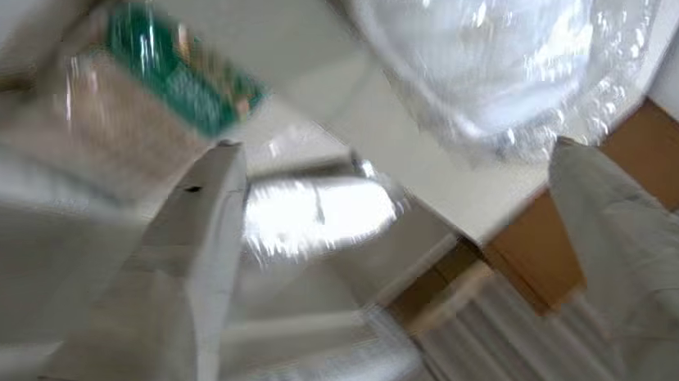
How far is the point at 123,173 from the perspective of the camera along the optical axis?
0.49 m

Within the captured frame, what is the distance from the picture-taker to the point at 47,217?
50.2cm

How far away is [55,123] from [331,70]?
0.24 m

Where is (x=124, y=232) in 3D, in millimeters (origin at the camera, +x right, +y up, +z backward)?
(-233, -45, -578)

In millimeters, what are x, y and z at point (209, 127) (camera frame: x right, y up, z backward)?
(-123, 60, -501)

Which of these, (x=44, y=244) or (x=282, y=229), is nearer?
(x=44, y=244)

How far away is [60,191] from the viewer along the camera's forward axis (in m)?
0.52

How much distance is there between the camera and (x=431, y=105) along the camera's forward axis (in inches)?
14.08

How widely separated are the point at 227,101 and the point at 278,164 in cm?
23.1

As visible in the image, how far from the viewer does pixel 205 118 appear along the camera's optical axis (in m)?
0.49

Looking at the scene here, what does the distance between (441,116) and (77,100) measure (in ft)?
0.88

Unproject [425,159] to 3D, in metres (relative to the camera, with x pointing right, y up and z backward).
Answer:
(0.077, 0.029, -0.476)

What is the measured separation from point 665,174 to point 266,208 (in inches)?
23.63

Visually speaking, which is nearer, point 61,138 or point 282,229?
point 61,138

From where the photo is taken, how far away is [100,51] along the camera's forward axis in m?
0.38

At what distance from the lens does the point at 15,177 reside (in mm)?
477

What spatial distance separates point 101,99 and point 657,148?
0.78 meters

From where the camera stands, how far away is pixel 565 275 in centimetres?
78.8

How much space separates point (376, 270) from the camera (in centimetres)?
101.7

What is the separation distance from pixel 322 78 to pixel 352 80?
28 mm
